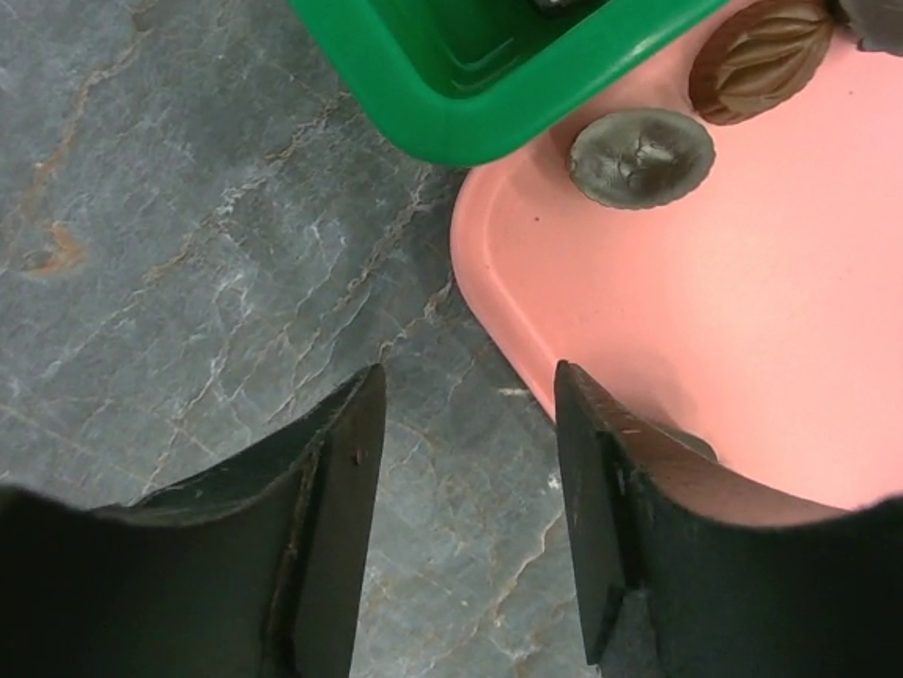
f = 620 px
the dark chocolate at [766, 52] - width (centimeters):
2.4
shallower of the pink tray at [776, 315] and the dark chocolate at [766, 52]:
dark chocolate
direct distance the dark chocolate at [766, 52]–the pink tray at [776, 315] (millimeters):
74
